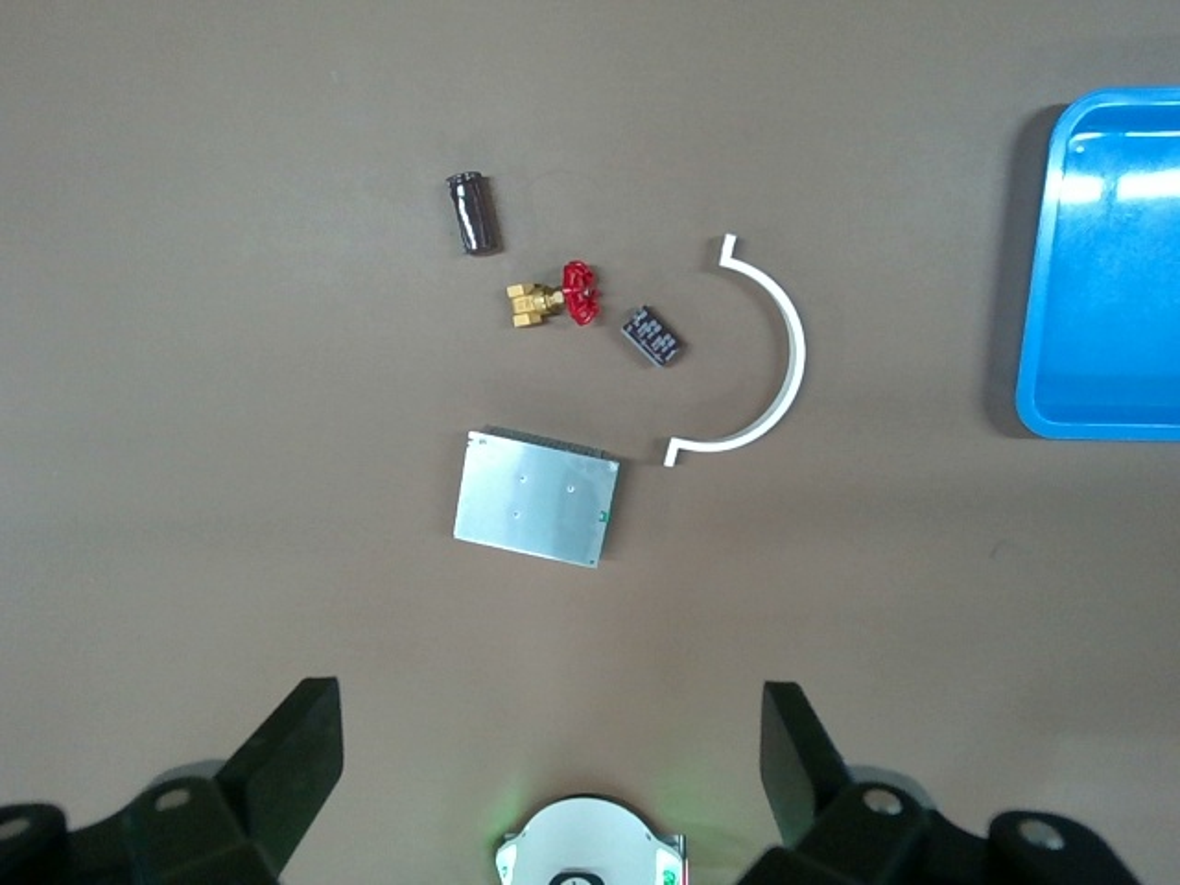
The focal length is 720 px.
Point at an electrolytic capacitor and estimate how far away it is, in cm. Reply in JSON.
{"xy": [469, 185], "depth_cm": 57.6}
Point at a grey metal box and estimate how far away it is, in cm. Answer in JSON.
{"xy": [535, 493], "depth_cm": 61.5}
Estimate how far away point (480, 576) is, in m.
0.675
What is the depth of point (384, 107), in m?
0.589
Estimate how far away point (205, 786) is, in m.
0.109
